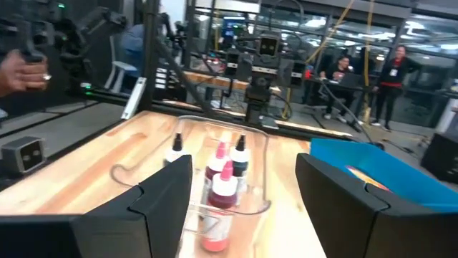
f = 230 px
| the bottle at pixel column 223, row 192 separation from fingertips | 0.168 metres |
